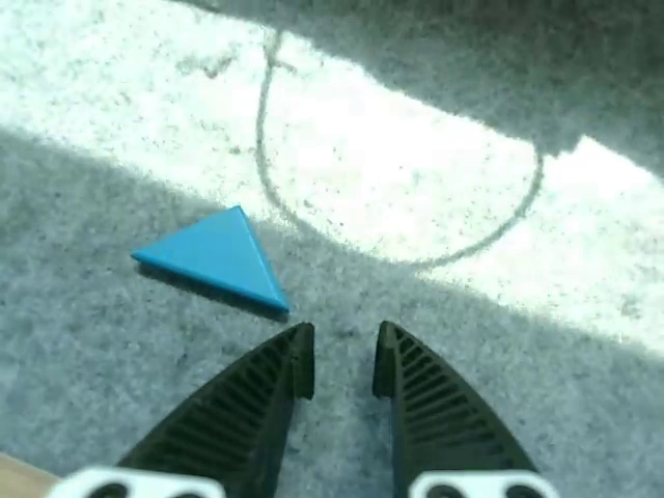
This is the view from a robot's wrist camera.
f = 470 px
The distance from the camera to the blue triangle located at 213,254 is 13.1 cm.
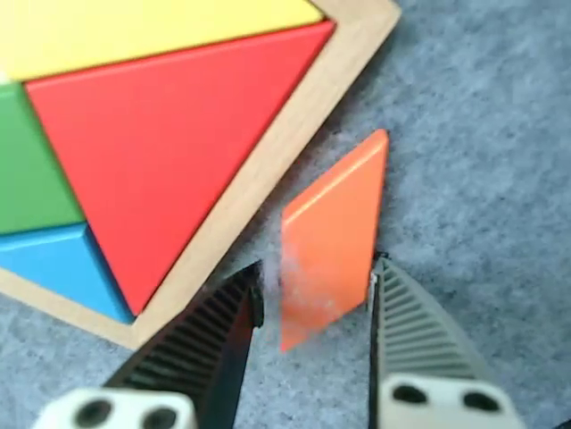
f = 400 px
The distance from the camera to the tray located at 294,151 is 9.6 cm.
